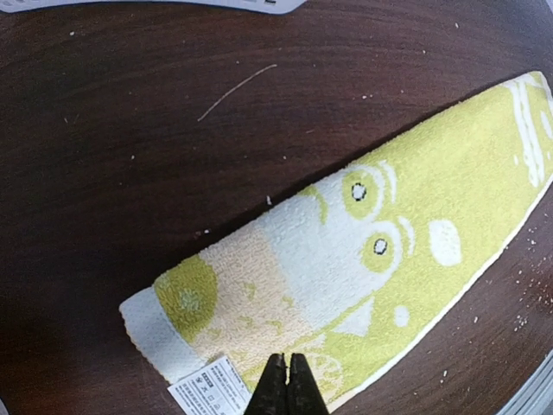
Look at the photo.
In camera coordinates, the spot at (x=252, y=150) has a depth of 14.4 cm.
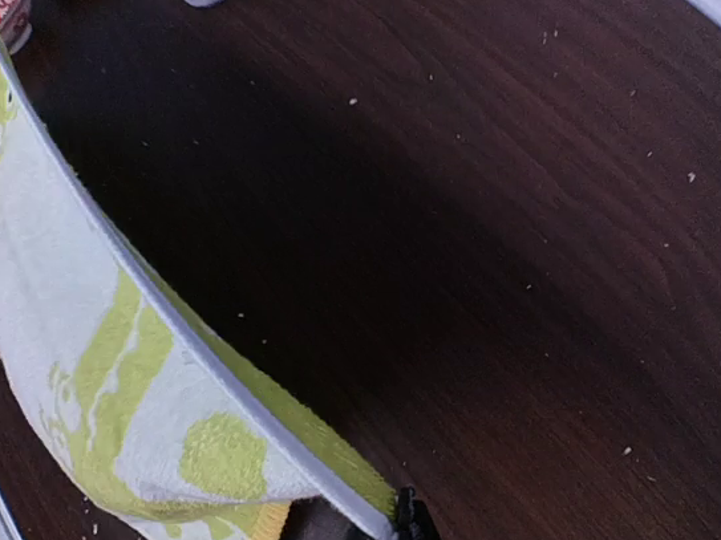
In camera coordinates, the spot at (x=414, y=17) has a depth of 29.4 cm.
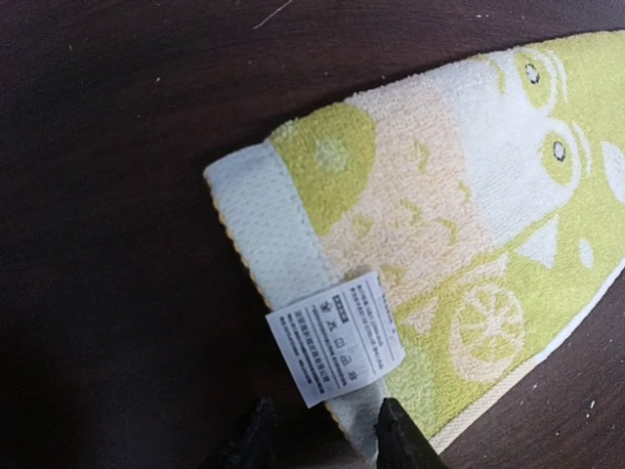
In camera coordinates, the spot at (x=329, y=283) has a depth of 9.1 cm.
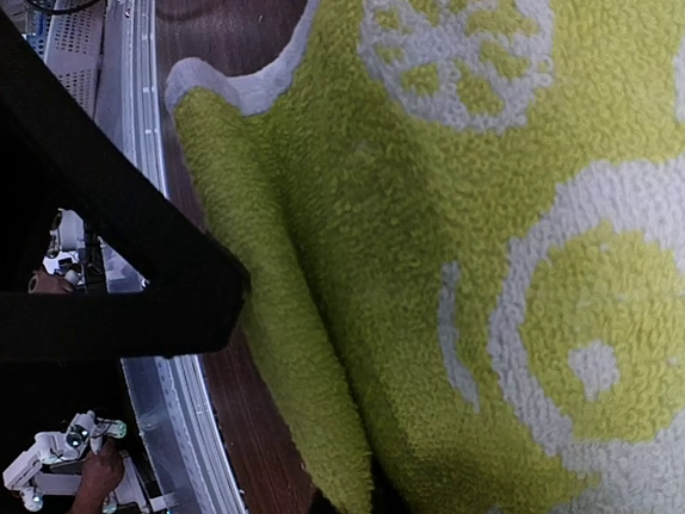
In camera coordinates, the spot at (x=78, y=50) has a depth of 55.3 cm.
